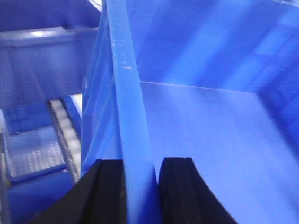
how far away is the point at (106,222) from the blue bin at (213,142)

They're about 12 inches apart.

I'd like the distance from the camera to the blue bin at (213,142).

14 inches from the camera.

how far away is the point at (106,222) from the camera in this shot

About 3 inches from the camera.

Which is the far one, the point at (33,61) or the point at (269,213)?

Probably the point at (33,61).

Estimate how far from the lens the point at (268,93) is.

About 18 inches from the camera.

